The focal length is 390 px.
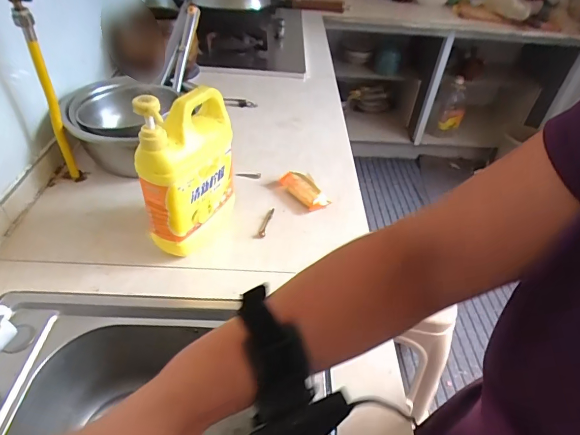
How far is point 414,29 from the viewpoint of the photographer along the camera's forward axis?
193.7cm

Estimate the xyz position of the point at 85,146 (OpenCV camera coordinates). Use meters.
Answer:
(-0.360, -0.125, 0.683)

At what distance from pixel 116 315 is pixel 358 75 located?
179.1cm

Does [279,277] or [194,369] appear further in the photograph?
[279,277]

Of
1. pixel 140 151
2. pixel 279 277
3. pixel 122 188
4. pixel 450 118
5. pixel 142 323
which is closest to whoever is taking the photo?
pixel 140 151

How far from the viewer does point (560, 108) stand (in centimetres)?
195.5

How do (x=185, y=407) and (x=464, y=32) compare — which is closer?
(x=185, y=407)

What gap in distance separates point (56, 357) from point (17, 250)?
0.20 metres

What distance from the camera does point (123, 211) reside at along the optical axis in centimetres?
65.3

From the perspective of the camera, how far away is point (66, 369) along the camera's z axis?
49.6 cm

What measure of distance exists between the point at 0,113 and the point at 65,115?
95 mm

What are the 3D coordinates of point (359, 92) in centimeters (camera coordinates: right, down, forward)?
(36.1, -64.9, 201.3)

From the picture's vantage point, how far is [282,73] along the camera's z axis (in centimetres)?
105.4

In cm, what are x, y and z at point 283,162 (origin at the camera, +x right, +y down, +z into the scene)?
(-1.5, -11.8, 83.3)

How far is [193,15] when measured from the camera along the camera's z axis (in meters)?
0.81

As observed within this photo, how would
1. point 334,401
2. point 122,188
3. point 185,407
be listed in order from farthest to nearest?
point 122,188, point 334,401, point 185,407

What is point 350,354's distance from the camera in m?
0.26

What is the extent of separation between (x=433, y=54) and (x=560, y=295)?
7.686 feet

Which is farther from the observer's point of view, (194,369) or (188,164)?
(188,164)

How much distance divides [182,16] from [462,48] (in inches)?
65.22

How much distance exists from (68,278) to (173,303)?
16.2cm

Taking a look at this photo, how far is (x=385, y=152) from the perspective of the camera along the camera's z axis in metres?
2.23

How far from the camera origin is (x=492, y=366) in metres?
0.27
